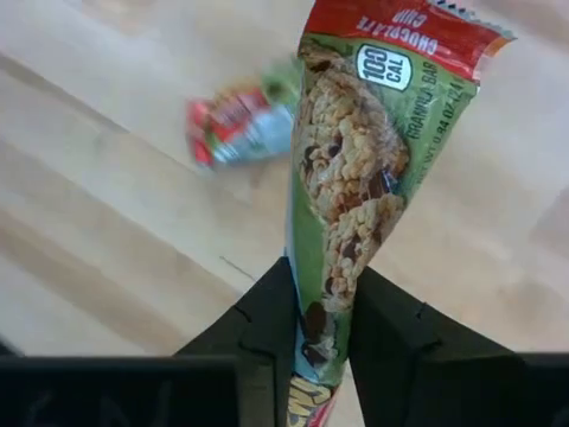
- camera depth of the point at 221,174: 8.0 in.
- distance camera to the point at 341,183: 3.0 in.
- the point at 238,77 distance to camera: 7.5 in.
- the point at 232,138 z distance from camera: 7.0 in.
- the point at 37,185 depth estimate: 9.3 in.
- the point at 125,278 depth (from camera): 9.3 in.
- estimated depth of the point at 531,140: 6.4 in.
